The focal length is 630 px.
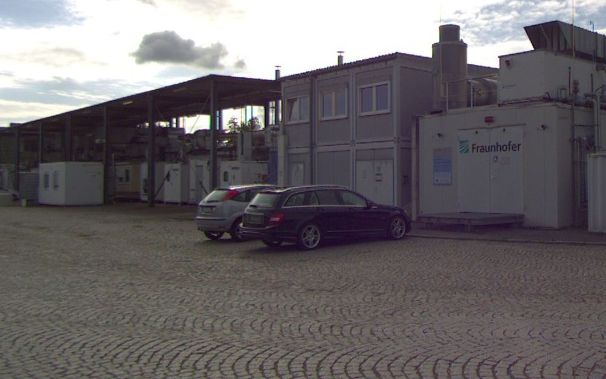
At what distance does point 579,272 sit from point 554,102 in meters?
8.11

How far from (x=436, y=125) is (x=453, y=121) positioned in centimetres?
74

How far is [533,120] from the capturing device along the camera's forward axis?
17466 mm

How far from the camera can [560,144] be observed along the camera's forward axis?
677 inches

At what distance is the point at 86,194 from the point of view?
4688cm

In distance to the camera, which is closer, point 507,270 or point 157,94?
point 507,270

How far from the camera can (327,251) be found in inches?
542

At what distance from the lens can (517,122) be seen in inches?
705

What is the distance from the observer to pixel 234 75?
3651 centimetres

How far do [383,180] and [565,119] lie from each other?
23.9ft

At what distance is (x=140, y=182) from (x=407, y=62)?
29.6m

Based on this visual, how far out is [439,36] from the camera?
20.9m

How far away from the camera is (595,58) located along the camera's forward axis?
19.1 metres

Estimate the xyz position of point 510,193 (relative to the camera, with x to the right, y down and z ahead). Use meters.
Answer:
(6.13, 0.14, 18.13)

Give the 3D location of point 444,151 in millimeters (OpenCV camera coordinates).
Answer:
(4613, -1189, 20363)

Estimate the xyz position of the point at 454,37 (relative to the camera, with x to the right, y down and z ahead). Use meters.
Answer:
(5.10, -4.95, 20.75)

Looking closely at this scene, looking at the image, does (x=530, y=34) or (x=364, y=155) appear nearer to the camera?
(x=530, y=34)

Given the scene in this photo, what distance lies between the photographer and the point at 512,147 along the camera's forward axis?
59.2 ft

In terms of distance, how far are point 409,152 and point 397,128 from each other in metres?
1.22

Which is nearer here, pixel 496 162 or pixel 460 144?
pixel 496 162

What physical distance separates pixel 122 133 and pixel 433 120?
3757 centimetres

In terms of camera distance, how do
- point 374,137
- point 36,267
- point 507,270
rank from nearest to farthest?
point 507,270 < point 36,267 < point 374,137

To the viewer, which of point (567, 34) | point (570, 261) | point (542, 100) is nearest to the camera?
point (570, 261)
